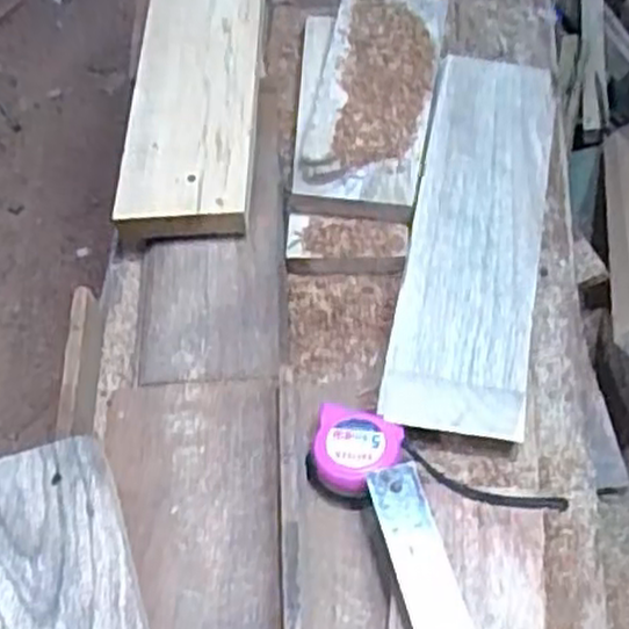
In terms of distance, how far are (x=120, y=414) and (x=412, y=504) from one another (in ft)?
0.75

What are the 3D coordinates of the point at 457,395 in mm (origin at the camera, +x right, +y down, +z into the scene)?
(107, 61, 662)

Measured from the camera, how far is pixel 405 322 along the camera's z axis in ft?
2.27

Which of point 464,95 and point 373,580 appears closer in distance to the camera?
point 373,580

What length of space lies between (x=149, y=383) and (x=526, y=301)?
1.012ft

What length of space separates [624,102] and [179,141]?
3.618 feet

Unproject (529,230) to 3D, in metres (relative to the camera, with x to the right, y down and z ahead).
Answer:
(0.182, -0.070, 0.754)

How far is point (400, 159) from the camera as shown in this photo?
806mm

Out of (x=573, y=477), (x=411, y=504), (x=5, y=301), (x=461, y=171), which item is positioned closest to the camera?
(x=411, y=504)

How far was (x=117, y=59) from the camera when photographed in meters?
1.82

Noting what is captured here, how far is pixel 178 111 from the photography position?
774mm

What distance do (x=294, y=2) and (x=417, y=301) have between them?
486 mm

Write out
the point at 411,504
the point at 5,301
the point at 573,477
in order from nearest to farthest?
the point at 411,504 < the point at 573,477 < the point at 5,301

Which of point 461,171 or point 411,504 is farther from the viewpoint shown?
point 461,171

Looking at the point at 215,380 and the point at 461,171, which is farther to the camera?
the point at 461,171

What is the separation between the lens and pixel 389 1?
932mm

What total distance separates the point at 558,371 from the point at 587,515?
0.13m

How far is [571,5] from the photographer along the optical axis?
168.1cm

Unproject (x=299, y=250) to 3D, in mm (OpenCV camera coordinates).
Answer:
(-13, -56, 782)

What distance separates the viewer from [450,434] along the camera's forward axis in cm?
67.4

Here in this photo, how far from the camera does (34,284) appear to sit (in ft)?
5.20

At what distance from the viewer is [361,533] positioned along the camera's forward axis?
65.3cm

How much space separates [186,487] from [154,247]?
219 mm
